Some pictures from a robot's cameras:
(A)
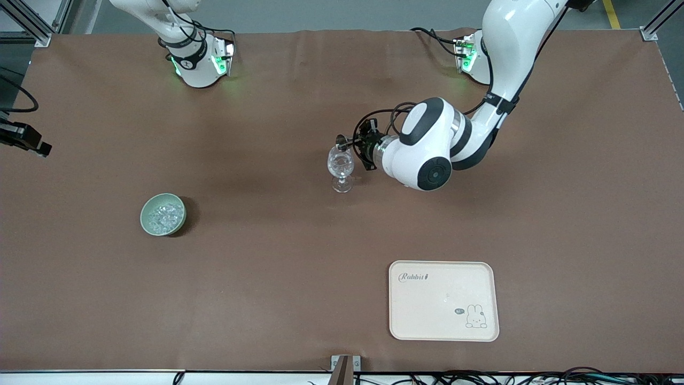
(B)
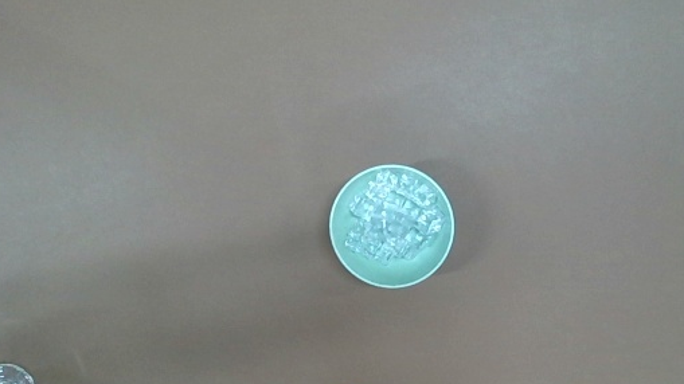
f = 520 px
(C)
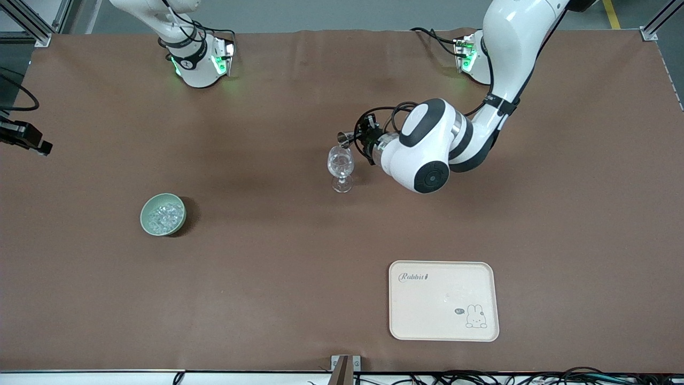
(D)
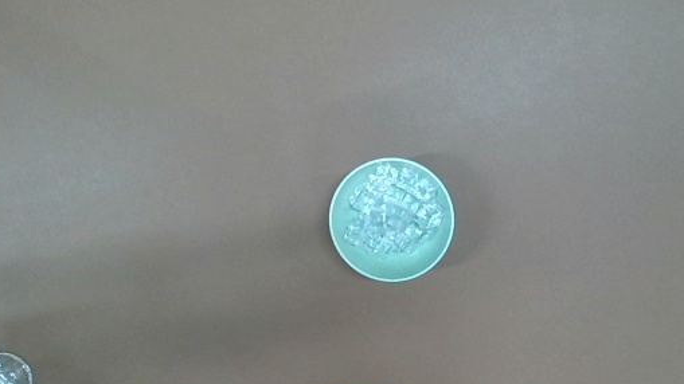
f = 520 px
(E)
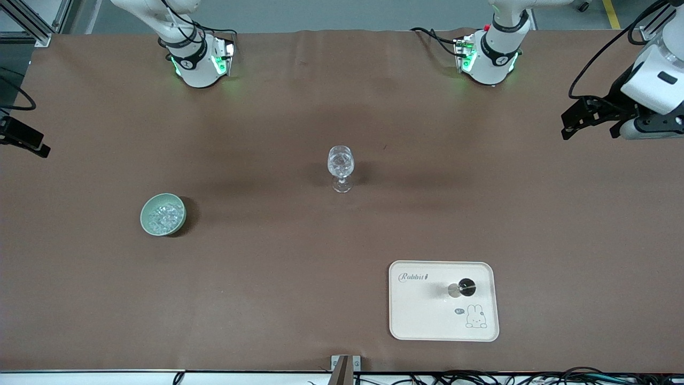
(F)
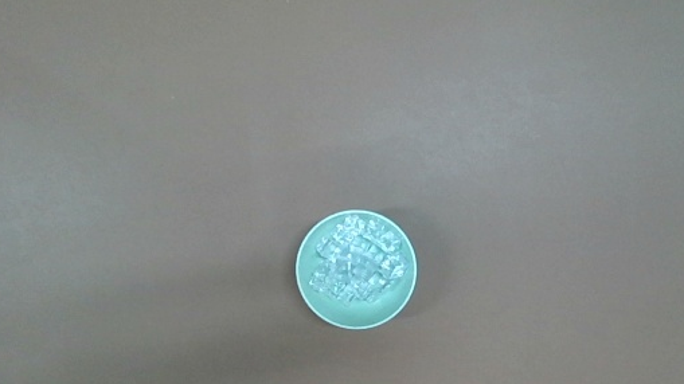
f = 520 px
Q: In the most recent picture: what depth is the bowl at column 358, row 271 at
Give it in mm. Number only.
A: 613
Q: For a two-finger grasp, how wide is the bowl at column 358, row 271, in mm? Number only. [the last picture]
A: 141
